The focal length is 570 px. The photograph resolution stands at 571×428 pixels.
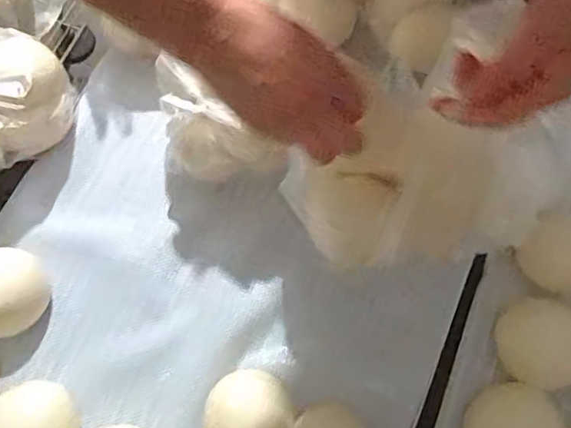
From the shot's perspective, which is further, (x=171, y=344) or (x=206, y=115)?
(x=171, y=344)

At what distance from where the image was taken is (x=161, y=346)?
1.989ft

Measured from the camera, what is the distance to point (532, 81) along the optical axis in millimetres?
319

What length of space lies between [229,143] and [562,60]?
0.330m

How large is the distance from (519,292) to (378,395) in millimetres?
186

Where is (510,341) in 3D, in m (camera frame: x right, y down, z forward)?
(0.231, 0.130, 0.587)

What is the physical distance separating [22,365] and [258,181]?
308 millimetres

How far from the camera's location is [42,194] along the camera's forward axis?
2.133ft

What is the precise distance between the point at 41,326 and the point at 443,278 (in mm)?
425

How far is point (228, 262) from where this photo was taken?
622mm

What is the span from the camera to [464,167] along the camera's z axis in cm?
53.4

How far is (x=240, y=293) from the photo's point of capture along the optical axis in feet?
1.996

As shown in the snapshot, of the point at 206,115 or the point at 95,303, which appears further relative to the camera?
the point at 95,303

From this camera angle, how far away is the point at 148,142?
2.198ft

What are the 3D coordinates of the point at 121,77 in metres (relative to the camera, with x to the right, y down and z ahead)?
(-0.204, -0.170, 0.701)

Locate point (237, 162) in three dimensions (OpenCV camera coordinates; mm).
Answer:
(-49, -54, 582)

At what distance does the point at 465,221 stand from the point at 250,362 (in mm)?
255

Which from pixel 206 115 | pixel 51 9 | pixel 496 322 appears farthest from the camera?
pixel 51 9

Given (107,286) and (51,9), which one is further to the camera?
(51,9)

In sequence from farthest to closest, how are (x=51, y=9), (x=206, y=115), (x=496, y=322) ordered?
1. (x=51, y=9)
2. (x=496, y=322)
3. (x=206, y=115)

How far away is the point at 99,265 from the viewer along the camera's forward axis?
2.080 feet

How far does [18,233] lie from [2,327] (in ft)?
0.351

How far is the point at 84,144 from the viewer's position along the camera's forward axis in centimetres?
66.6
